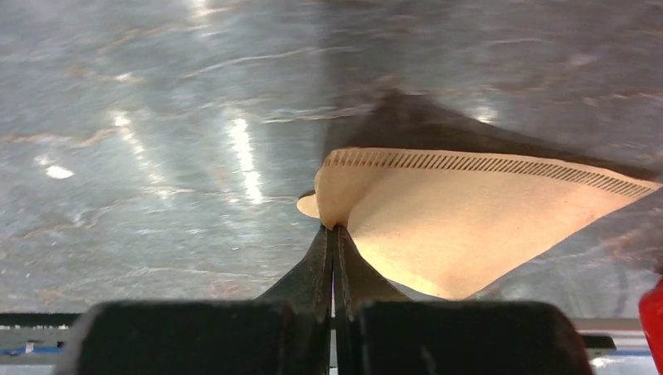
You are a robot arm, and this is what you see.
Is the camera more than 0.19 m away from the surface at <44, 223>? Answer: nope
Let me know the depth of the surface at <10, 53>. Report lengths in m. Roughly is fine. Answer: 0.08 m
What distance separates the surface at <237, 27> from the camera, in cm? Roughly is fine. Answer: 8 cm
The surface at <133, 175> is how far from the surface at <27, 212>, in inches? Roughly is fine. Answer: 2 in
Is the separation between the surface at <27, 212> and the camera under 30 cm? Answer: yep
